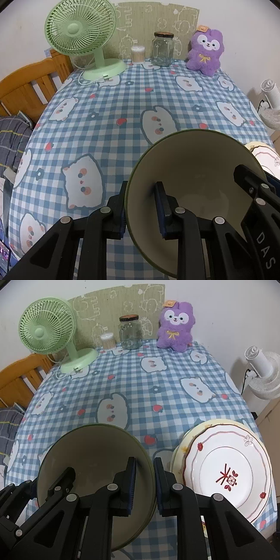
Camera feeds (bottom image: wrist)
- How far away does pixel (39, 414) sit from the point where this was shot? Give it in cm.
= 32.6
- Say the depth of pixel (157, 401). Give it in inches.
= 12.1
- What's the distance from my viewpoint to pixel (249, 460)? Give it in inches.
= 6.8
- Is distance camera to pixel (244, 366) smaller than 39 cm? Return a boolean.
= false
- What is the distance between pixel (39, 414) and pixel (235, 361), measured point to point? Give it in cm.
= 96.3
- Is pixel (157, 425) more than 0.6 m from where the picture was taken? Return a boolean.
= false
